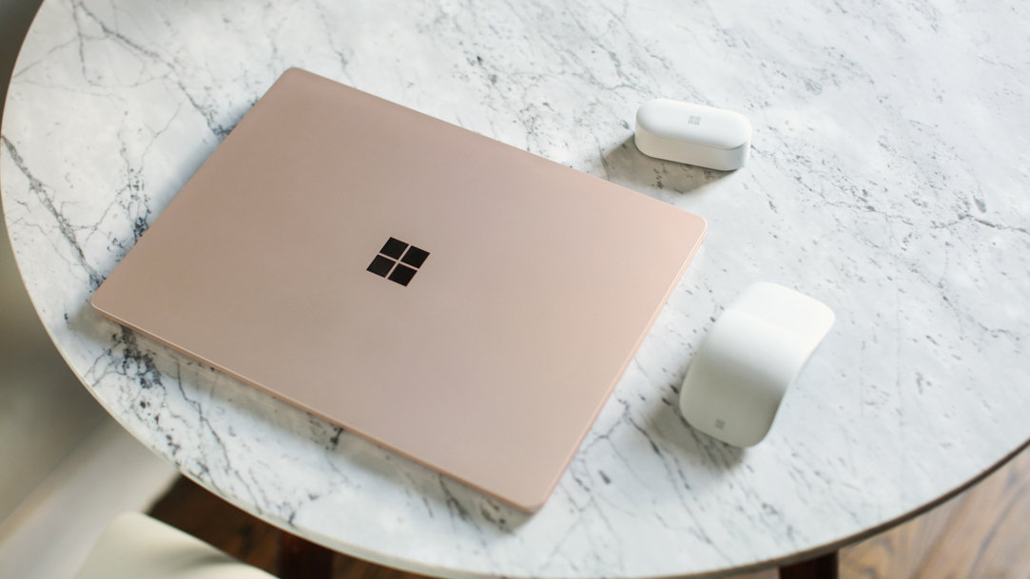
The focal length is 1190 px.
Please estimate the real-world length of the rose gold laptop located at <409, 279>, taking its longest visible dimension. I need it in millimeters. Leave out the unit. 308
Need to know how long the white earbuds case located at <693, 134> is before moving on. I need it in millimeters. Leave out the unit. 77
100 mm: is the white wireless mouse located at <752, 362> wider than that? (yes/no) no
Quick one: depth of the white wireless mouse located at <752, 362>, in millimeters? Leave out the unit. 666
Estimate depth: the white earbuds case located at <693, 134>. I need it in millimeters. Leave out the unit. 789
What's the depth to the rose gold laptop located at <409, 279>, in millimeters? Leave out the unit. 727
